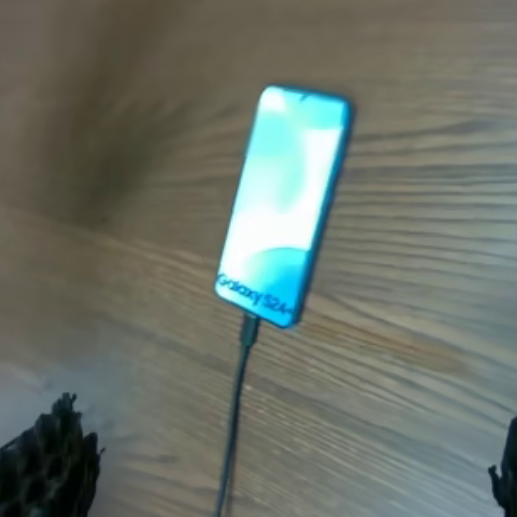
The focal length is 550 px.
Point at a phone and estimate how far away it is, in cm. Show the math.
Location: (295, 154)
Endpoints: (254, 313), (310, 91)
Size in pixels = sqrt((310 - 254)**2 + (313 - 91)**2) = 229 px
True size ~ 15.7 cm
Depth = focal length * true size / size in pixels = 550 * 15.7 / 229 = 37.7 cm
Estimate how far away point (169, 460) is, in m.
0.444
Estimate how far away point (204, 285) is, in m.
0.424
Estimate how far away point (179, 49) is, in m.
0.445
